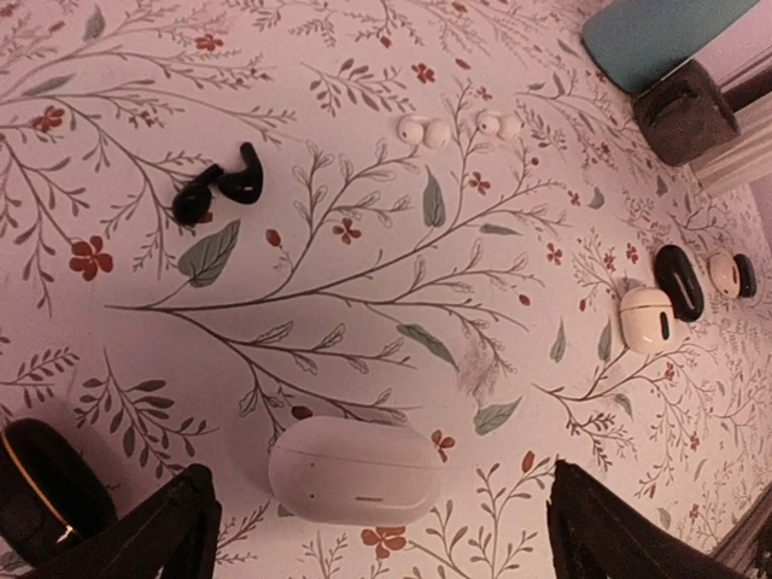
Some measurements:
**Along the horizontal axis, is the charging case seen at (339, 471) right of the end effector?
a. Yes
b. No**
b. No

**From the camera's view, to reach the teal cylindrical vase, which way must the charging case seen at (339, 471) travel horizontally?
a. left
b. right**
b. right

**Compared with the charging case seen at (339, 471), is the teal cylindrical vase closer to the camera or farther from it?
a. farther
b. closer**
a. farther

